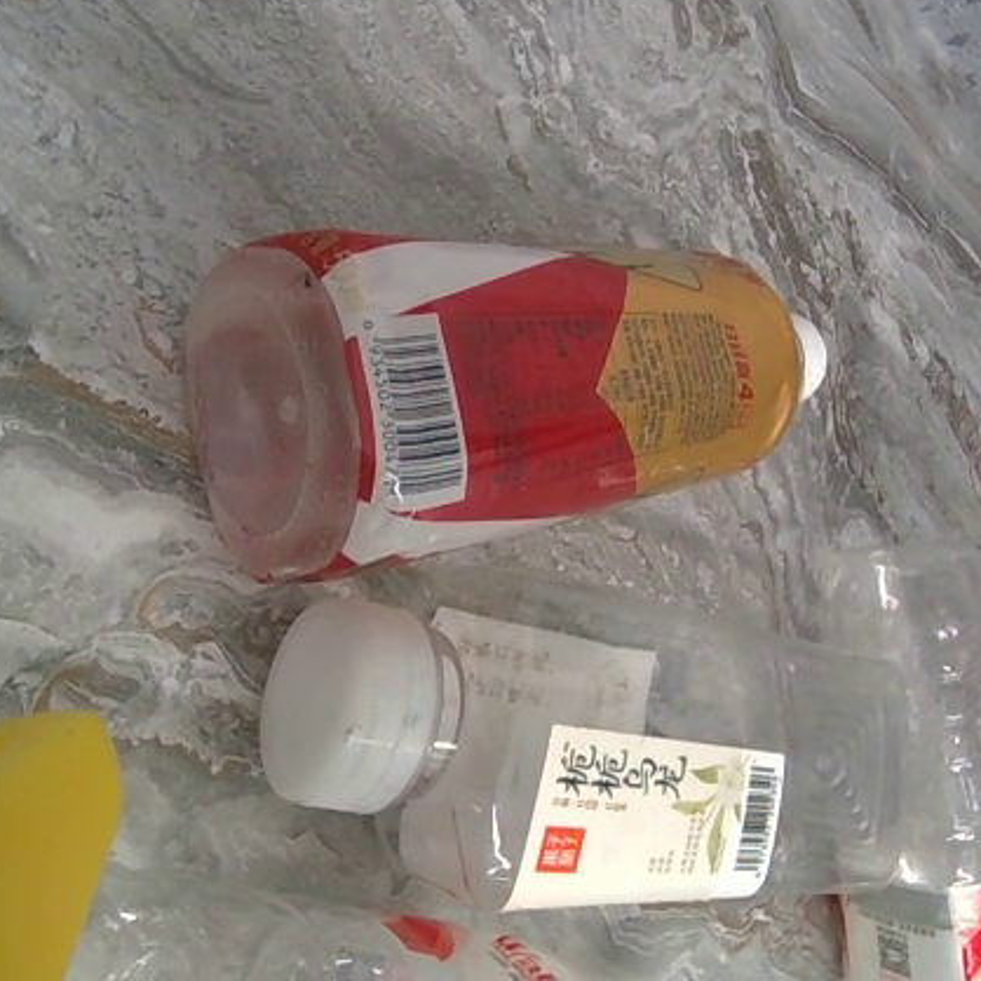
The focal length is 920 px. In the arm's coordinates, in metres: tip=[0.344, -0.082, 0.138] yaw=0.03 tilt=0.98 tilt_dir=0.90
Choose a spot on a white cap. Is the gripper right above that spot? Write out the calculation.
White cap: at (357, 693)
Where the gripper would land: (141, 704)
Offset right in the image: about 0.026 m
Offset up in the image: about 0.003 m
Image right, in the arm's axes = (cos(yaw), sin(yaw)) = (cos(0.03), sin(0.03)) = (1.000, 0.030)
Image up, in the arm's axes = (-sin(yaw), cos(yaw)) = (-0.030, 1.000)
Move = offset right * image right + offset up * image up = 0.026 * (1.000, 0.030) + 0.003 * (-0.030, 1.000) = (0.026, 0.004) m
Goal = tip + move = (0.344, -0.082) + (0.026, 0.004) = (0.370, -0.078) m
Distance to move = sqrt(0.026^2 + 0.004^2) = 0.026 m
Lined up (within 0.02 m)? 0.026 >= 0.02, so no
